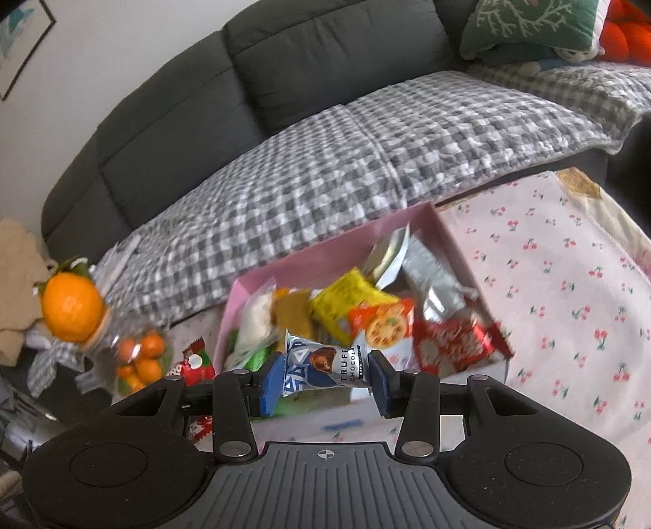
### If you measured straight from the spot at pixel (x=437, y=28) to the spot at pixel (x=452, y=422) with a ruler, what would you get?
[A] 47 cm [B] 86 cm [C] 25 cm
B

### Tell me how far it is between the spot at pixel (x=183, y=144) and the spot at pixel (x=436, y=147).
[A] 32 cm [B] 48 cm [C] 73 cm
C

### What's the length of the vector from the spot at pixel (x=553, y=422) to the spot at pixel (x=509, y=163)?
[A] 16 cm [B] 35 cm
B

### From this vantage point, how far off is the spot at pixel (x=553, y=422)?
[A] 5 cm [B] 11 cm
A

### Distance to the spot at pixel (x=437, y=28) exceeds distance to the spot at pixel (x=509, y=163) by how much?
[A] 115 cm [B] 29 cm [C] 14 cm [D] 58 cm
B

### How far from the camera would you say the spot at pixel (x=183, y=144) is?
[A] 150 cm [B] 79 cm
B

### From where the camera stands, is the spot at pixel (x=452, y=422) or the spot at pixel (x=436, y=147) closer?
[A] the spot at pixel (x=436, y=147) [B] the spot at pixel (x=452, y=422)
B

